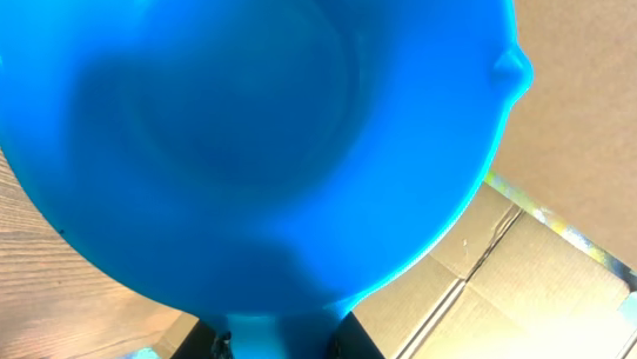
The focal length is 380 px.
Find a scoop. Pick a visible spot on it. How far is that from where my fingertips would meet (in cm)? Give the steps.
Where the fingertips would meet: pixel (281, 309), depth: about 9.5 cm
Scoop: pixel (246, 108), depth: about 10.4 cm
Ahead = object depth - fingertip depth = 10.4 - 9.5 = 0.9 cm
Right of the fingertips: about -1.0 cm
Down from the fingertips: about -5.1 cm
Straight-line distance = sqrt(ahead^2 + right^2 + down^2) = sqrt(0.9^2 + (-1.0)^2 + (-5.1)^2) = 5.3 cm
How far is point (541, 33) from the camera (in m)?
0.470
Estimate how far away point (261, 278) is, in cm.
7.8
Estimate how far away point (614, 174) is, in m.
0.582
